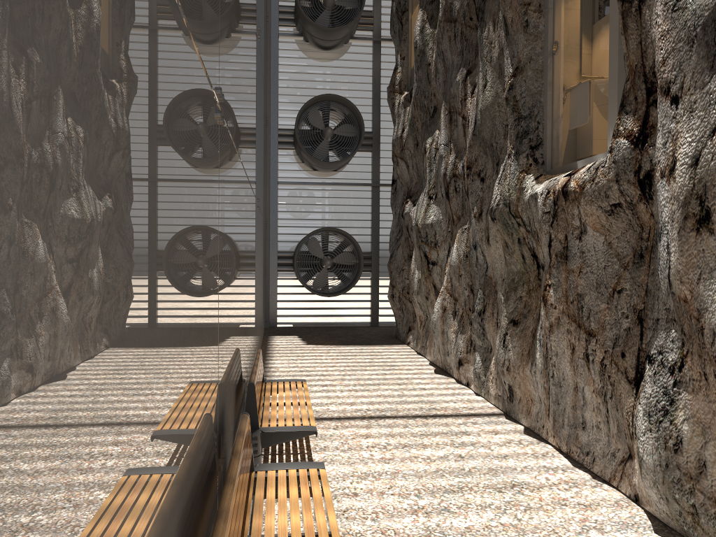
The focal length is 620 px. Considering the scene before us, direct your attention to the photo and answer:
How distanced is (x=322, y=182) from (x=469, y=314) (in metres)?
7.69

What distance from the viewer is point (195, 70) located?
231 cm

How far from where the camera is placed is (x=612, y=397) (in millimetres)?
4750

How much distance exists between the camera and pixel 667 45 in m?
3.98

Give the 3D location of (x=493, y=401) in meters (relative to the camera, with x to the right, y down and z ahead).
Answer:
(1.61, 1.58, 7.37)

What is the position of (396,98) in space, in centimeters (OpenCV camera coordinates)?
(82, -357, 1305)

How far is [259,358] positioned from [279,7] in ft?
39.2

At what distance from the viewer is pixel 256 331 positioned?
8715 millimetres

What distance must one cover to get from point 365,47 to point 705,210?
13.4 meters

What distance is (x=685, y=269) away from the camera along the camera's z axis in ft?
12.1

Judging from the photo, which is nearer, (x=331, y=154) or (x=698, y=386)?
(x=698, y=386)

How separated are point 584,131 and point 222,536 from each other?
531 cm

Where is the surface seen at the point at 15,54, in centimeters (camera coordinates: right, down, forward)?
(-41, -25, 74)

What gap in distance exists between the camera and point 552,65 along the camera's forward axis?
6199 mm

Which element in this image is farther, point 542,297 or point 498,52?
point 498,52

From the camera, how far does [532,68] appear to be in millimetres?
6338

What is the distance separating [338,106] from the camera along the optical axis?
1453 centimetres

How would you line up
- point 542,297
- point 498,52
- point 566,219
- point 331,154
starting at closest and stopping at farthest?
1. point 566,219
2. point 542,297
3. point 498,52
4. point 331,154

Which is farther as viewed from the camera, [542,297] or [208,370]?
[542,297]

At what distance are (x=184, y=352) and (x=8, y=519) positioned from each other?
1360mm

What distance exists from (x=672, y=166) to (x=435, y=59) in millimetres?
6758

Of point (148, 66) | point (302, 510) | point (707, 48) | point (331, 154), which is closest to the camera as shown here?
point (148, 66)

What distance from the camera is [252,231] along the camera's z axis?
7.20 m
